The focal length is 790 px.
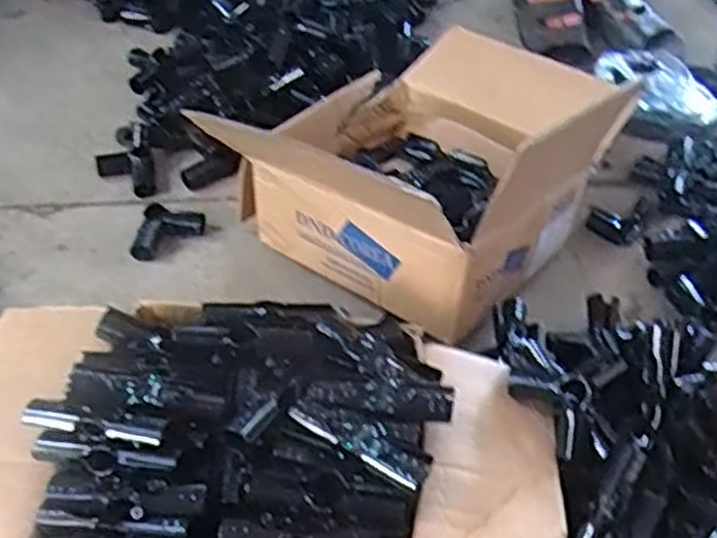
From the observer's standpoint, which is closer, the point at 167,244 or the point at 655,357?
the point at 655,357

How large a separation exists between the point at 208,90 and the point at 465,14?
0.61 meters

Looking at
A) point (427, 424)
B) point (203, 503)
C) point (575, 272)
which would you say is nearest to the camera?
point (203, 503)

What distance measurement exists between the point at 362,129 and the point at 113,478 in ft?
2.10

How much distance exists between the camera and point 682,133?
1.22 meters

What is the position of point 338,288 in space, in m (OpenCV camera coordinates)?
(-0.025, 0.024, 0.991)

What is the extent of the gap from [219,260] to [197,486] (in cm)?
44.3

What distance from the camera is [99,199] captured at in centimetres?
111.4

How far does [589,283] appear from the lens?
103.8cm

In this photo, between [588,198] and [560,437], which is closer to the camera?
[560,437]

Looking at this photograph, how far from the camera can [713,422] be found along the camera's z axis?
2.402 ft

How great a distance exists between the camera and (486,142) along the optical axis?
119.4 cm

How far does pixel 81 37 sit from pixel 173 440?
36.88 inches

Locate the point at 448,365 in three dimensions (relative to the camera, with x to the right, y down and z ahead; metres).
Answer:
(0.090, 0.097, 0.786)

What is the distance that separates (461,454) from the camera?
2.319 feet

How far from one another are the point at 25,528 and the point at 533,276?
0.65 metres

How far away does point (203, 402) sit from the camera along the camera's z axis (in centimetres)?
69.3

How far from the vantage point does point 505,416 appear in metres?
0.75

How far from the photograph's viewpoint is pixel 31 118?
3.995 feet

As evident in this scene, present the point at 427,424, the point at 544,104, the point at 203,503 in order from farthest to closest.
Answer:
the point at 544,104
the point at 427,424
the point at 203,503

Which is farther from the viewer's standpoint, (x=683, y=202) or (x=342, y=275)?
(x=683, y=202)

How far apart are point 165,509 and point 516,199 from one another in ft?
1.52

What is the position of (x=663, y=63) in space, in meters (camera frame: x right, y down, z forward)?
(0.512, -0.344, 1.316)
